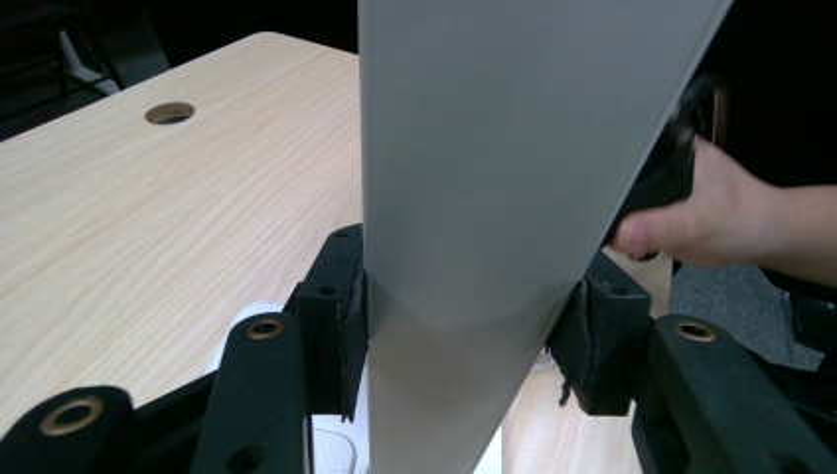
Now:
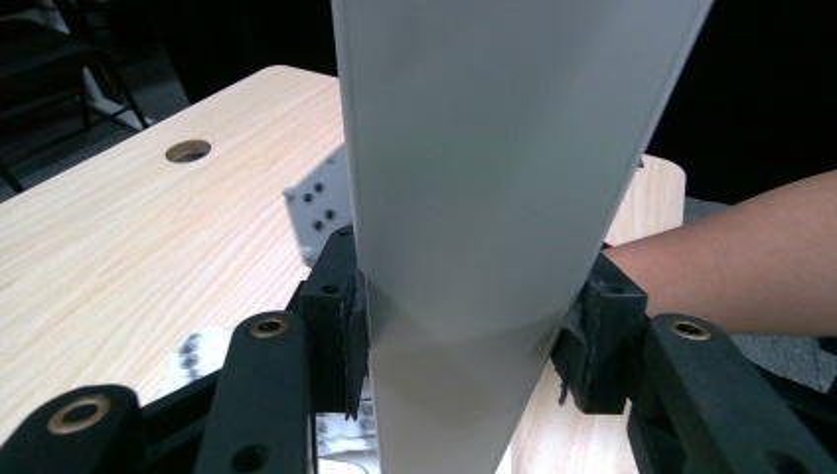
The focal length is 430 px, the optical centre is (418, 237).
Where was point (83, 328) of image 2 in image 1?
[52, 289]
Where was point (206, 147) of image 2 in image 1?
[189, 110]
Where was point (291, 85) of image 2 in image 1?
[280, 52]
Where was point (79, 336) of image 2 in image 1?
[47, 297]
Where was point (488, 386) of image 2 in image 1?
[493, 333]
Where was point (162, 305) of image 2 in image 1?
[138, 267]
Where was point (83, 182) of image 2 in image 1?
[56, 140]
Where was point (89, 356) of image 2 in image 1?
[57, 317]
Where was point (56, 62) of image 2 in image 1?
[29, 22]
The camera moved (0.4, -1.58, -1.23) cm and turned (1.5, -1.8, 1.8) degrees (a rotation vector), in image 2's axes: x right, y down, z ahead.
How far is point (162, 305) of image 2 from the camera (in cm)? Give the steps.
In image 1: (138, 267)
Lens distortion: small
With the camera's turn undone = (138, 267) rotated by (-1.5, 1.8, -1.8) degrees = (157, 286)
Shift in y = 286 − 305 = -19 px
Pixels from centre = 286 − 237 = 49 px
Depth = (focal length × move down − pixels from centre × move ahead) / shift = (430 × (-1.58) − 49 × (-1.23)) / (-19) = (-679.4 − (-60.27)) / (-19) = -619.13 / (-19) = 32.6 cm
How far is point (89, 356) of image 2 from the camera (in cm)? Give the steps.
In image 1: (57, 317)
Lens distortion: small
With the camera's turn undone = (57, 317) rotated by (-1.5, 1.8, -1.8) degrees = (80, 337)
Shift in y = 337 − 356 = -19 px
Pixels from centre = 337 − 237 = 100 px
Depth = (focal length × move down − pixels from centre × move ahead) / shift = (430 × (-1.58) − 100 × (-1.23)) / (-19) = (-679.4 − (-123)) / (-19) = -556.4 / (-19) = 29.3 cm
